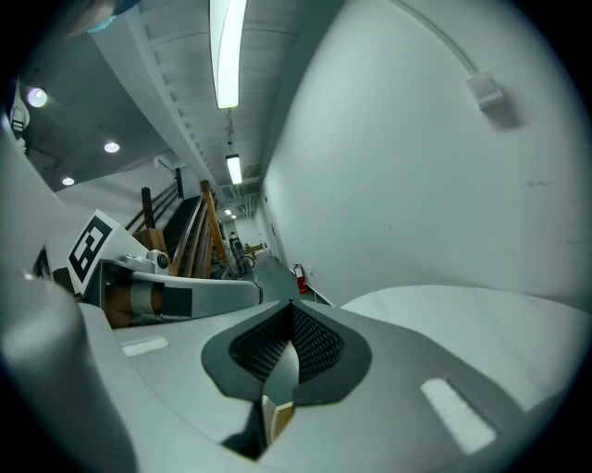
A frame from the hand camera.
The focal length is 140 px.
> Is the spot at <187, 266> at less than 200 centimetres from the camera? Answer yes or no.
Yes
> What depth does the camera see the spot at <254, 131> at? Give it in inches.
Close to 72.3 inches.
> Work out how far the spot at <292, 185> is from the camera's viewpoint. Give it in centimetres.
The spot at <292, 185> sits about 157.0 centimetres away.
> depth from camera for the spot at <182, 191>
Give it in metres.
3.662 metres or so.
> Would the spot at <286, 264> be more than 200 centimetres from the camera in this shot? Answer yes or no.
Yes
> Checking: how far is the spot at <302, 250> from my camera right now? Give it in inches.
73.8 inches.
